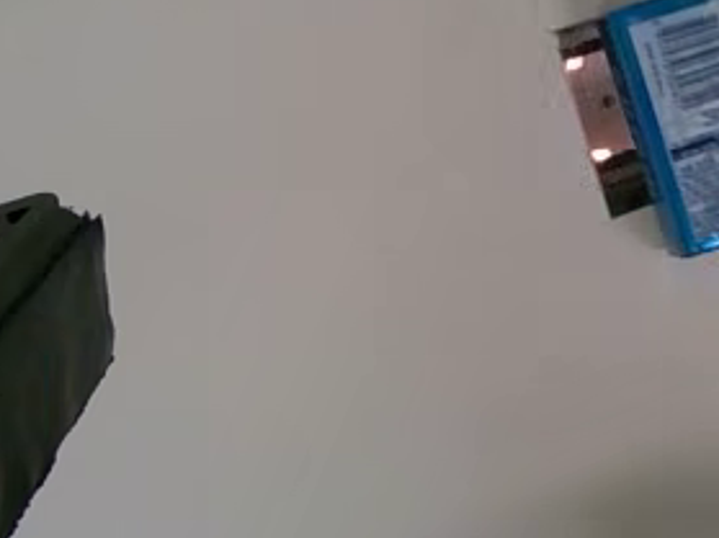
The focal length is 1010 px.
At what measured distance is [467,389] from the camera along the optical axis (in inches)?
12.16

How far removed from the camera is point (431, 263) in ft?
0.997

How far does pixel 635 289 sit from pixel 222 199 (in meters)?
0.128

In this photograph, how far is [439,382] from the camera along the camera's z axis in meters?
0.308

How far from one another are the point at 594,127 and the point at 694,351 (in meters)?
0.079

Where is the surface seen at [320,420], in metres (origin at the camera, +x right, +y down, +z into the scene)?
(-0.010, 0.043, 0.306)

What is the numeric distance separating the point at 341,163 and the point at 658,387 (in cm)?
12.2

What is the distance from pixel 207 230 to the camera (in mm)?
297

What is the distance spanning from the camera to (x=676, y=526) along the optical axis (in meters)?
0.319

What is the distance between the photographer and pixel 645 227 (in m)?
0.308

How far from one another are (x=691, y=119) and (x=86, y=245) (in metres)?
0.212

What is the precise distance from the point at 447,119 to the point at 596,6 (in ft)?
0.195

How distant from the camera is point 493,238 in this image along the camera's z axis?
30.5 centimetres

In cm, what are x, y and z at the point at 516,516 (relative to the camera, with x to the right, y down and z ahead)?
(4.9, 7.5, 31.4)

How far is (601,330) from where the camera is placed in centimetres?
31.1

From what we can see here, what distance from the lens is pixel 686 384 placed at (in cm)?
31.5

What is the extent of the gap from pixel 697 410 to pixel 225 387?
0.476 ft

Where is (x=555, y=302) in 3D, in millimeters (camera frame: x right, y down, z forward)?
(60, 10, 308)
